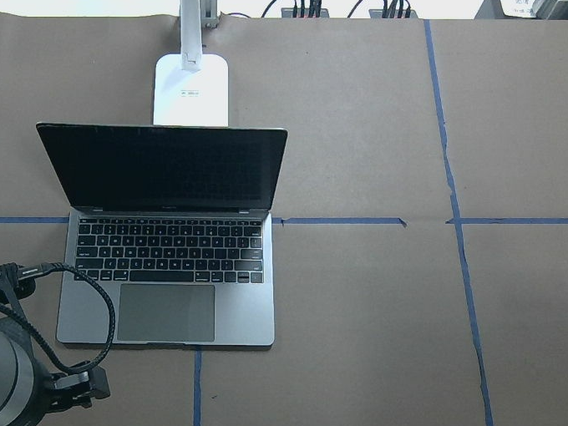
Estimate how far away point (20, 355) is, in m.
0.419
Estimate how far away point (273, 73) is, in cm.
99.7
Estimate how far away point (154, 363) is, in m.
0.819
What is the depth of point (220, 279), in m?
0.853
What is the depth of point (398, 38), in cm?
103.1
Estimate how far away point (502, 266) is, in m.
0.871
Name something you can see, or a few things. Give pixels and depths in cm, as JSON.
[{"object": "silver grey laptop", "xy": [169, 237], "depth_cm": 87.7}]
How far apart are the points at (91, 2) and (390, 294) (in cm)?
85.1
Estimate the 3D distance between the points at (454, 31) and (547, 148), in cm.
26.8
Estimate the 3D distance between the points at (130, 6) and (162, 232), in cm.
58.6
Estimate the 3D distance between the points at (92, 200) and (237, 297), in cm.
27.2
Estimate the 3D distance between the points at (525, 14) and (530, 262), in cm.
51.8
